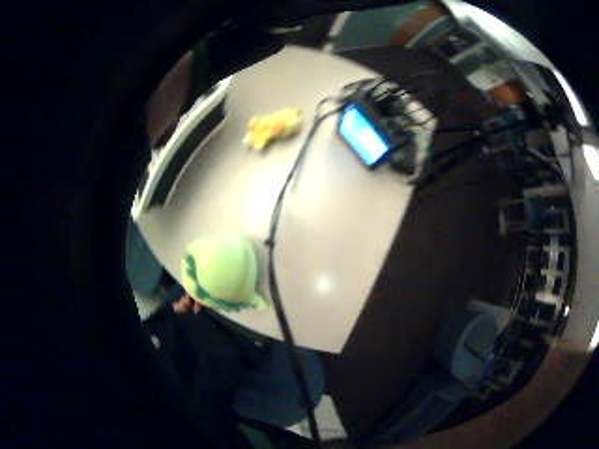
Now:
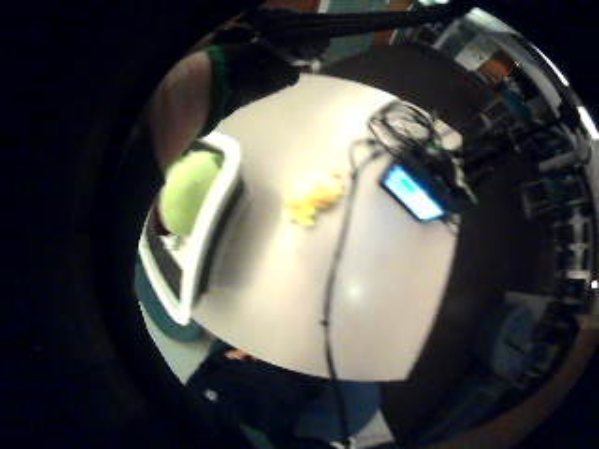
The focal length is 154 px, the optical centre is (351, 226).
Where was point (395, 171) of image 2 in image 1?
[347, 111]
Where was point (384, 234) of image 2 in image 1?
[330, 170]
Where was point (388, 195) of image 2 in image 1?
[344, 144]
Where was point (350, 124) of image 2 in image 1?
[326, 85]
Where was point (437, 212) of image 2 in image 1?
[382, 149]
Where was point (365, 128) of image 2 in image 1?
[339, 90]
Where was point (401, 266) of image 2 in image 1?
[342, 204]
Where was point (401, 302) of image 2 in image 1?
[338, 243]
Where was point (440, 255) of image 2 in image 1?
[389, 208]
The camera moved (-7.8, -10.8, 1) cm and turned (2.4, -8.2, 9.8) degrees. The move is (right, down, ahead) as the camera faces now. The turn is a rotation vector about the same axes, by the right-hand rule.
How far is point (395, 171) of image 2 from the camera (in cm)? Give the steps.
Match in image 1: (347, 111)
Lens distortion: too large to triangulate
Depth by eye ≈ 22.3 cm
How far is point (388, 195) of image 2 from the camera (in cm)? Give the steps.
Match in image 1: (344, 144)
Lens distortion: too large to triangulate
Depth by eye ≈ 29.4 cm
